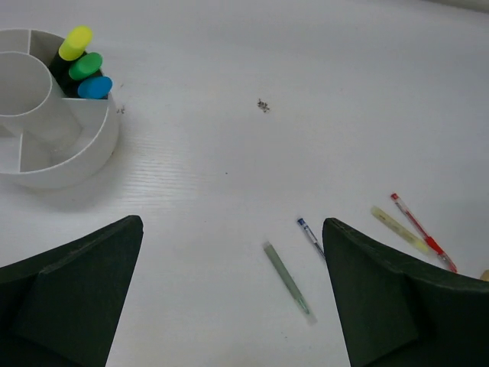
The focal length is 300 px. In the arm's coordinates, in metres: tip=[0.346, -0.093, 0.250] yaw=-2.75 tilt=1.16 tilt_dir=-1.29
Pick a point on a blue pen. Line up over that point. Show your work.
Blue pen: pixel (301, 222)
Going straight down, the gripper lands at: (188, 249)
Offset right in the picture ~ 0.148 m
Offset up in the picture ~ 0.038 m
Picture right, in the arm's axes = (cos(yaw), sin(yaw)) = (cos(-2.75), sin(-2.75)) = (-0.924, -0.382)
Picture up, in the arm's axes = (-sin(yaw), cos(yaw)) = (0.382, -0.924)
Move = offset right * picture right + offset up * picture up = 0.148 * (-0.924, -0.382) + 0.038 * (0.382, -0.924) = (-0.122, -0.092) m
Goal = tip + move = (0.346, -0.093) + (-0.122, -0.092) = (0.224, -0.185) m
Length of the move = sqrt((-0.122)**2 + (-0.092)**2) = 0.153 m
Already lined up (within 0.02 m)? 0.153 >= 0.02, so no
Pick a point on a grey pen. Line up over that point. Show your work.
Grey pen: pixel (269, 248)
Going straight down, the gripper lands at: (188, 249)
Offset right in the picture ~ 0.103 m
Offset up in the picture ~ 0.003 m
Picture right, in the arm's axes = (cos(yaw), sin(yaw)) = (cos(-2.75), sin(-2.75)) = (-0.924, -0.382)
Picture up, in the arm's axes = (-sin(yaw), cos(yaw)) = (0.382, -0.924)
Move = offset right * picture right + offset up * picture up = 0.103 * (-0.924, -0.382) + 0.003 * (0.382, -0.924) = (-0.094, -0.042) m
Goal = tip + move = (0.346, -0.093) + (-0.094, -0.042) = (0.252, -0.135) m
Length of the move = sqrt((-0.094)**2 + (-0.042)**2) = 0.103 m
Already lined up (within 0.02 m)? 0.103 >= 0.02, so no
